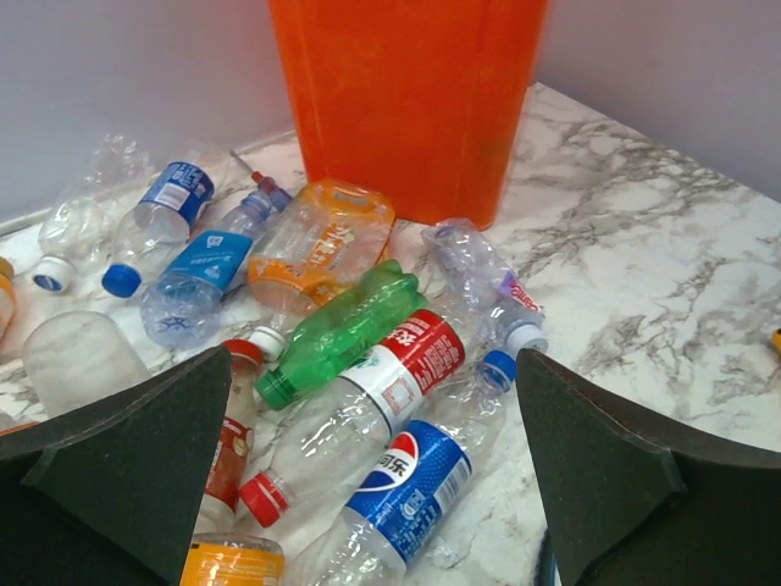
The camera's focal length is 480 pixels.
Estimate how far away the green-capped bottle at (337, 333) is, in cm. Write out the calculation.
Real size ≈ 15.7 cm
Opposite edges: (260, 394), (412, 276)
Apparent size = √((412 − 260)² + (394 − 276)²) = 192 px
Distance from the camera = focal length × real size ÷ apparent size = 480 × 15.7 ÷ 192 = 39.2 cm
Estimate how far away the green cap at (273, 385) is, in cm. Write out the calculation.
Real size ≈ 3.1 cm
Opposite edges: (266, 374), (287, 406)
Apparent size = √((287 − 266)² + (406 − 374)²) = 38 px
Distance from the camera = focal length × real size ÷ apparent size = 480 × 3.1 ÷ 38 = 39.2 cm
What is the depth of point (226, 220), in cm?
49.4
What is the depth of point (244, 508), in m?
0.31
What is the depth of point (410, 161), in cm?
49.8
